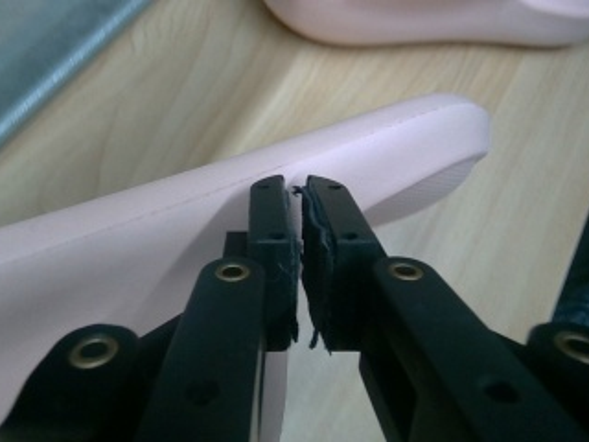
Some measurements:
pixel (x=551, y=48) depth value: 295 mm.
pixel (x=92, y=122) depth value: 195 mm.
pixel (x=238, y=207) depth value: 126 mm.
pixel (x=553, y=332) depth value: 66 mm.
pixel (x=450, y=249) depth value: 229 mm.
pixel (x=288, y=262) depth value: 85 mm.
